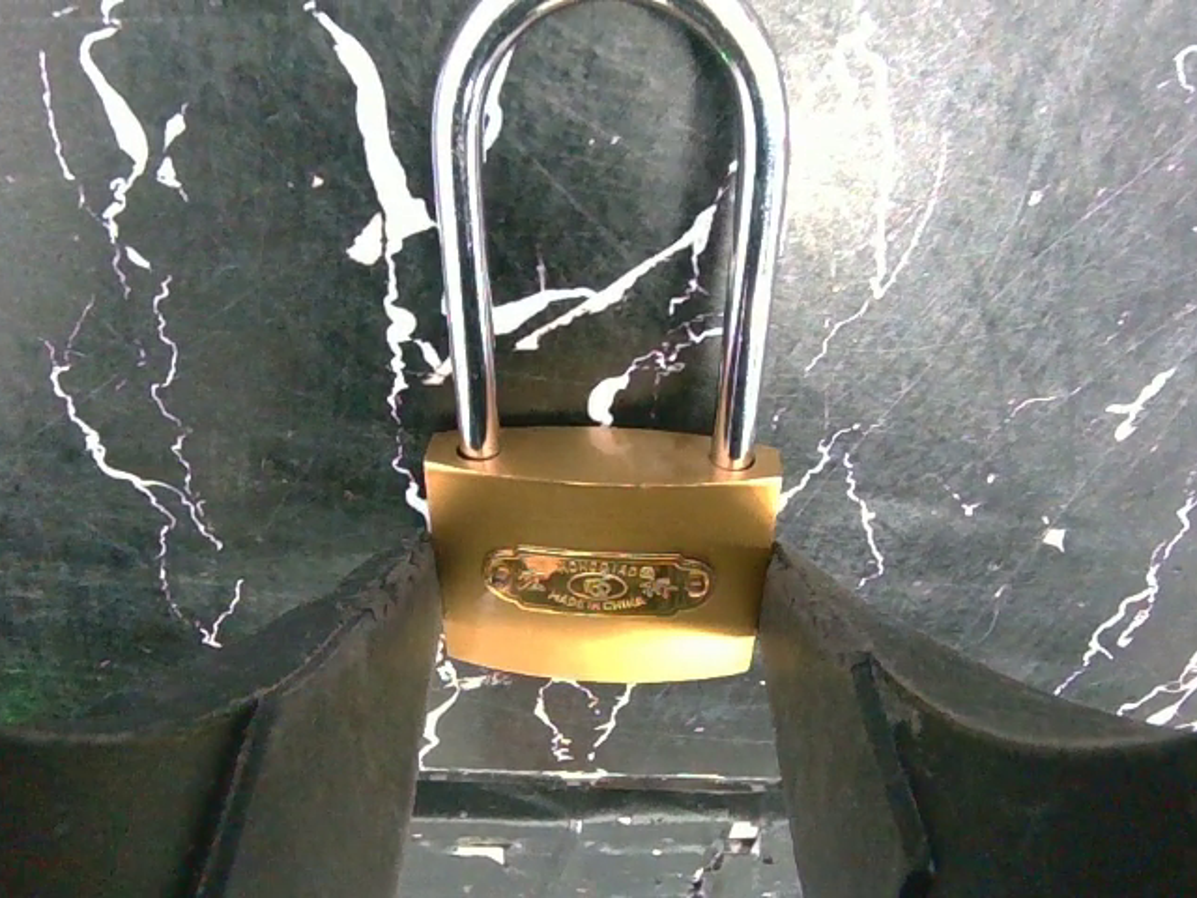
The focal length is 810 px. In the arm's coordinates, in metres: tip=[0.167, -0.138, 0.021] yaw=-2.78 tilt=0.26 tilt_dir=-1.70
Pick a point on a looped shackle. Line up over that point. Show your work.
Looped shackle: at (762, 163)
Going straight down, the gripper lands at: (599, 552)
Gap right in the image ≈ 0.023 m
Gap up in the image ≈ 0.070 m
Image right, in the arm's axes = (cos(yaw), sin(yaw)) = (cos(-2.78), sin(-2.78)) = (-0.935, -0.354)
Image up, in the arm's axes = (-sin(yaw), cos(yaw)) = (0.354, -0.935)
Move = gap right · image right + gap up · image up = 0.023 · (-0.935, -0.354) + 0.070 · (0.354, -0.935) = (0.003, -0.074) m
Target = tip + move = (0.167, -0.138) + (0.003, -0.074) = (0.170, -0.212) m
Distance to move = √(0.003² + (-0.074)²) = 0.074 m
Lined up to begin with (within 0.02 m)? 0.074 ≥ 0.02, so no
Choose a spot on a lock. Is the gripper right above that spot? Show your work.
Lock: at (601, 524)
Going straight down, the gripper lands at: (599, 552)
Gap right in the image ≈ -0.001 m
Gap up in the image ≈ 0.017 m
Image right, in the arm's axes = (cos(yaw), sin(yaw)) = (cos(-2.78), sin(-2.78)) = (-0.935, -0.354)
Image up, in the arm's axes = (-sin(yaw), cos(yaw)) = (0.354, -0.935)
Move = gap right · image right + gap up · image up = -0.001 · (-0.935, -0.354) + 0.017 · (0.354, -0.935) = (0.007, -0.016) m
Target = tip + move = (0.167, -0.138) + (0.007, -0.016) = (0.174, -0.154) m
Distance to move = √(0.007² + (-0.016)²) = 0.017 m
Lined up (within 0.02 m)? 0.017 < 0.02, so yes
